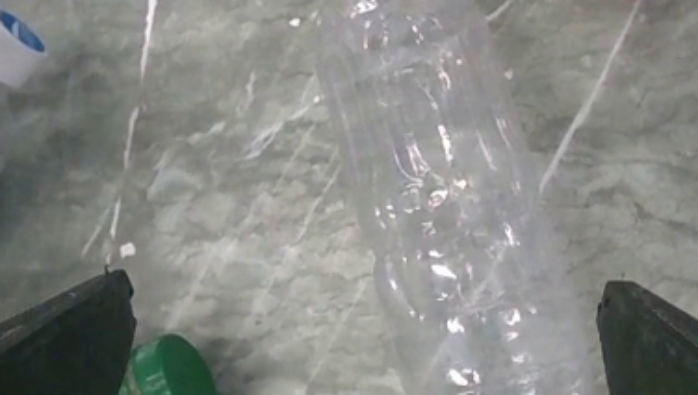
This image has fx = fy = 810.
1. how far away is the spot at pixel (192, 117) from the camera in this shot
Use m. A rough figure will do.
0.35m.
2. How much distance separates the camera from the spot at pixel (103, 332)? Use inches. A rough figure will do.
5in.
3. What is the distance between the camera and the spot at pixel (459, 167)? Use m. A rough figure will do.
0.28m.
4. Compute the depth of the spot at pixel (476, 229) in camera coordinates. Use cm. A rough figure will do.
28cm.
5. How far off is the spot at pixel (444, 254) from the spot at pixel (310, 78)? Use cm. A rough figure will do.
11cm.
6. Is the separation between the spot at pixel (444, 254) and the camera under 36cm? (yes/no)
Yes.
